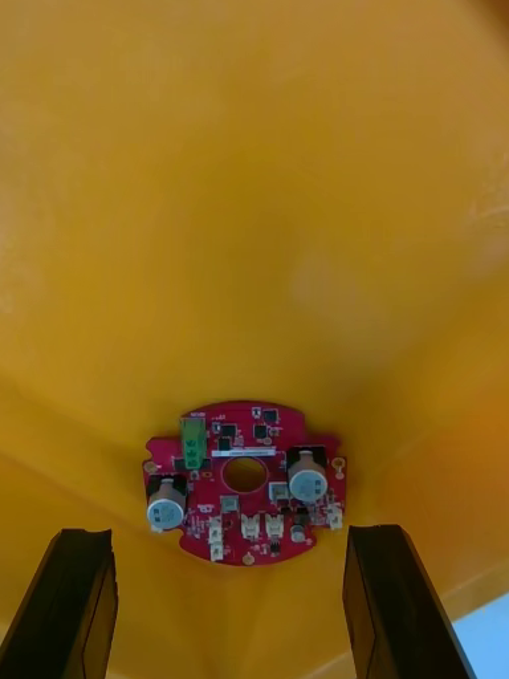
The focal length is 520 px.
Input: Relative to the camera, is point (493,635) nearer than point (170,622)?
Output: no
Input: How much is the distance from point (170,622) to point (241,173)? (in millimeters) Answer in a sentence.
Output: The straight-line distance between point (170,622) and point (241,173) is 207 mm.
Input: I'd like the distance from the camera to point (302,252). (in millimeters) Answer in a sentence.
Output: The depth of point (302,252) is 188 mm.
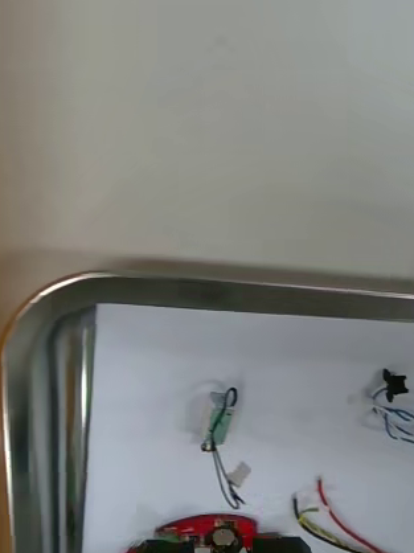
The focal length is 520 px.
Input: Relative to the camera, is point (347,265) nearer than point (119,64)?
Output: no
Input: How much is the distance from point (93,249) to point (98,494)? (in millimeters) Answer in a sentence.
Output: The straight-line distance between point (93,249) and point (98,494) is 123 mm.
Input: I'd like the distance from the camera to point (98,494). (in millimeters) Answer in a sentence.
Output: The depth of point (98,494) is 247 mm.
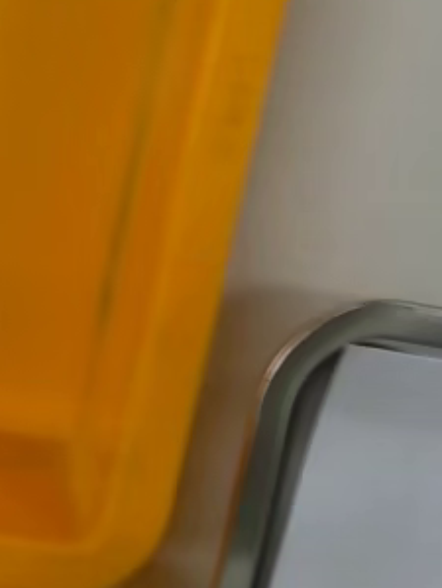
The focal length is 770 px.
Input: How much is the distance from point (138,93) to point (356,339)? (in millimeters) Answer in a sentence.
Output: The straight-line distance between point (138,93) and point (356,339) is 101 mm.
Input: I'd like the distance from the camera to point (138,93). (in millimeters) Answer in a sentence.
Output: The depth of point (138,93) is 244 mm.
